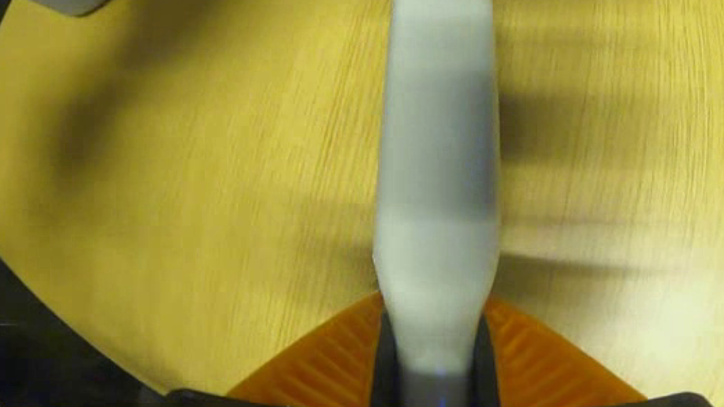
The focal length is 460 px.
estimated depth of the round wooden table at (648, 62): 6.4 inches
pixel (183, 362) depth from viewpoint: 10.3 inches
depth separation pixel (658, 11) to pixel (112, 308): 5.2 inches
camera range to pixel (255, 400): 3.8 inches
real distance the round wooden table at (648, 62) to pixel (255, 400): 8.3 inches
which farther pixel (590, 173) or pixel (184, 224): Pixel (184, 224)
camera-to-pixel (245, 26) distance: 10.0 inches
